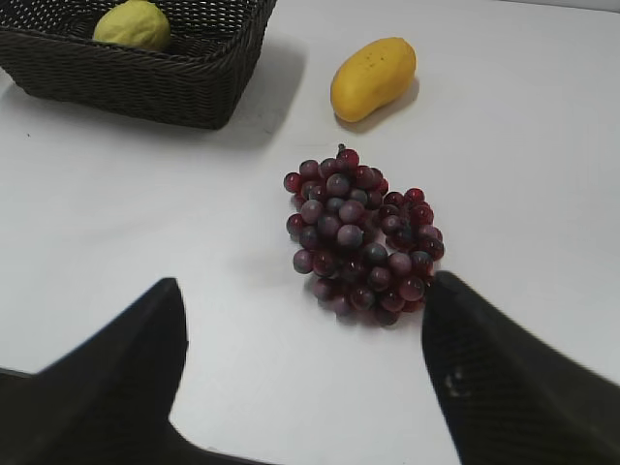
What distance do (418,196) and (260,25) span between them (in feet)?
0.780

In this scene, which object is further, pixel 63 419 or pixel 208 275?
pixel 208 275

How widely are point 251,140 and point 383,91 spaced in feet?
0.452

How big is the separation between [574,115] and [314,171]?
265 millimetres

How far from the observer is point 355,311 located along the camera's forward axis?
1.135ft

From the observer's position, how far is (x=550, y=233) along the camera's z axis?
14.90 inches

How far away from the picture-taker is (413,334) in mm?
340

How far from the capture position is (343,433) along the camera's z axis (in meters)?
0.304

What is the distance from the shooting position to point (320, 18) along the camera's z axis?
59.6 cm

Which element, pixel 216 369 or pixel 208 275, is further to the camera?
pixel 208 275

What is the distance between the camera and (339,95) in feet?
1.499

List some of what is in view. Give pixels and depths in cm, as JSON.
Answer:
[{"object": "basket", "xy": [146, 81], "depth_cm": 43.7}, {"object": "lemon", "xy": [132, 23], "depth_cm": 49.7}, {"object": "grapes", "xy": [360, 235], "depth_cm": 33.2}]

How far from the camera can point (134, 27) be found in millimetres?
497

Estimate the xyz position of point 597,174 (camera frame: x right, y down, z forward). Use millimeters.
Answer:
(244, -34, 410)

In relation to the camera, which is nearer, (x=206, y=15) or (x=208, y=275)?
(x=208, y=275)

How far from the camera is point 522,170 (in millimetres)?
421

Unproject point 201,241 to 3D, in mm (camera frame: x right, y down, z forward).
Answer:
(-94, 23, 404)

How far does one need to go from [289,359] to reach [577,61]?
17.00 inches
